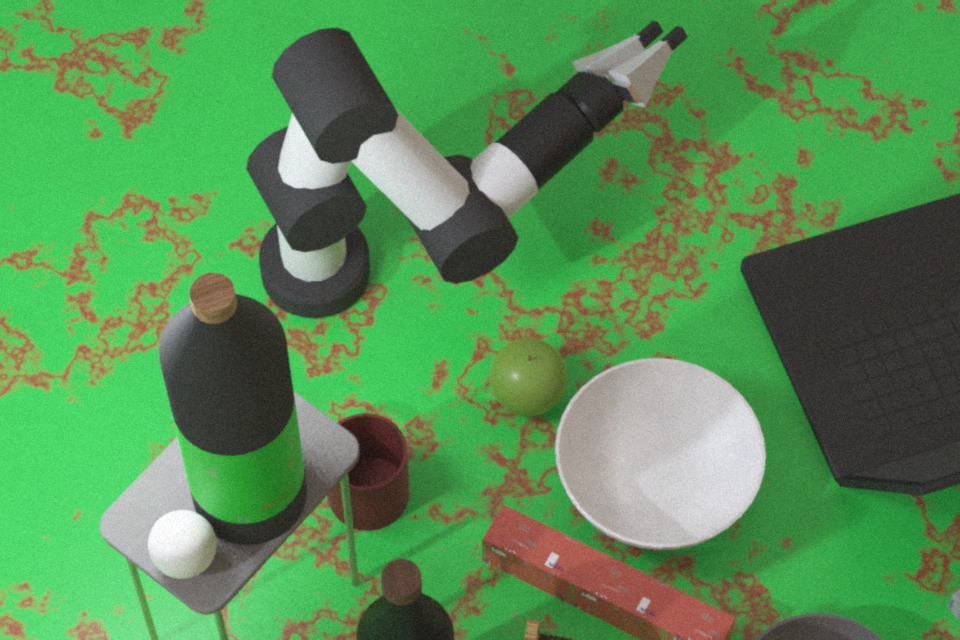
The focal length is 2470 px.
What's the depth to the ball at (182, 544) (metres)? approx. 1.82 m
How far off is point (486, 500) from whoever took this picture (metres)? approx. 2.17 m
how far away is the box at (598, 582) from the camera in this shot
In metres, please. approx. 2.08 m
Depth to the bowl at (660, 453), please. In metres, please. approx. 2.19 m
